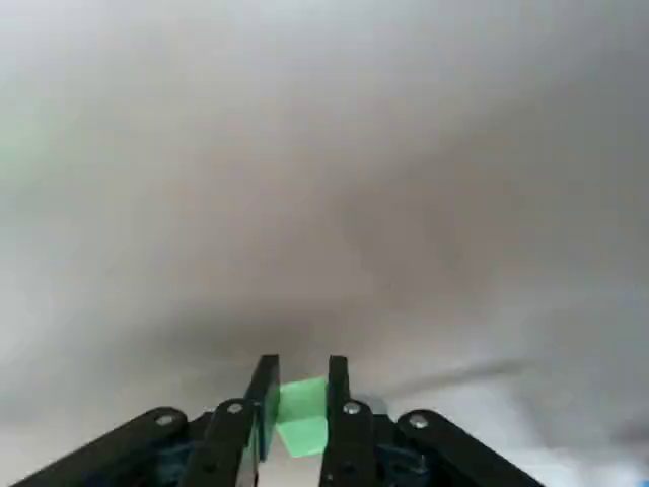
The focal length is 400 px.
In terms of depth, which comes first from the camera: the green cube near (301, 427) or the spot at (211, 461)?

the spot at (211, 461)

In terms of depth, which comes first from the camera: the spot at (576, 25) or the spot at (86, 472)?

the spot at (86, 472)

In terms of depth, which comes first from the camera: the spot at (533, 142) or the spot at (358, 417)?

the spot at (358, 417)

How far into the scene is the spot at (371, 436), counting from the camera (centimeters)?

9.5 cm

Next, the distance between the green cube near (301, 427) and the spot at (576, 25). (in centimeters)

16.2 cm

